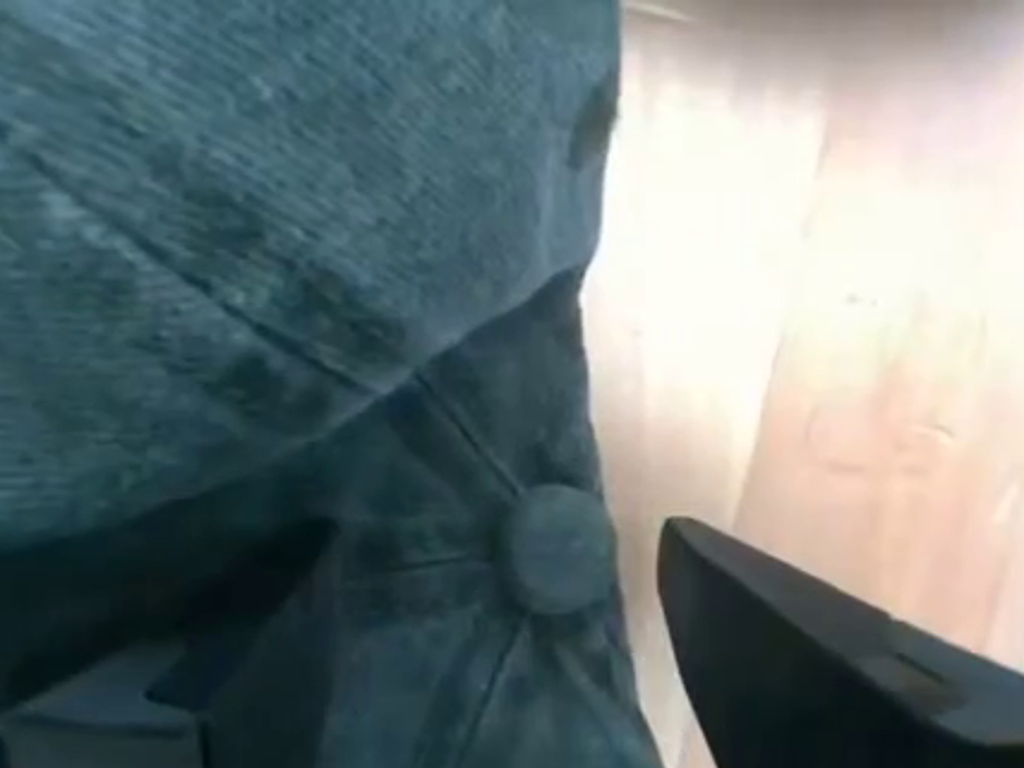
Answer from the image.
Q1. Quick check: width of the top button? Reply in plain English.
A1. Around 16 mm across.

